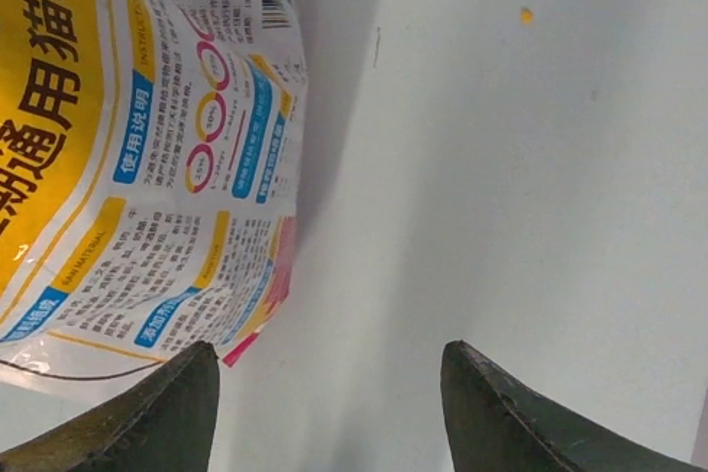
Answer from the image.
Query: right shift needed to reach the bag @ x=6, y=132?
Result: no
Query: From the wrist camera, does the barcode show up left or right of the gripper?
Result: left
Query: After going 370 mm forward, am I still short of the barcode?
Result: no
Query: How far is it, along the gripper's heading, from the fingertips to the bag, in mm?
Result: 49 mm
